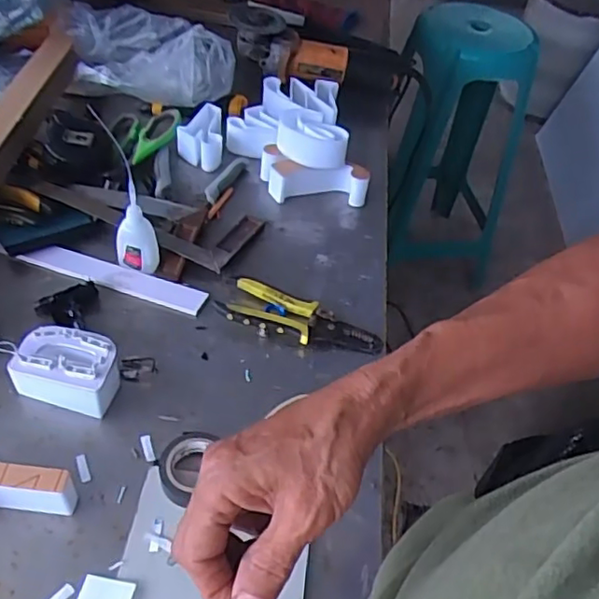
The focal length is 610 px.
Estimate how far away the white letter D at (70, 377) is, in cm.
54.1
